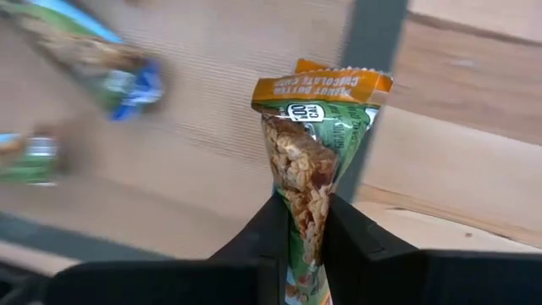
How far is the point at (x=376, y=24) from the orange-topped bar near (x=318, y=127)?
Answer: 88 mm
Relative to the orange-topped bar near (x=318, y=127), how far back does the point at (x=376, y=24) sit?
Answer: 55 mm
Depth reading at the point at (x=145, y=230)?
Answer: 194 mm
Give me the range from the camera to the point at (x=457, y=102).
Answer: 140 mm
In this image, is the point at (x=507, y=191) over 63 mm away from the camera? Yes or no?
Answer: Yes
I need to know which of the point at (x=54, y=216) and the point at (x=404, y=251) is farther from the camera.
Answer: The point at (x=54, y=216)
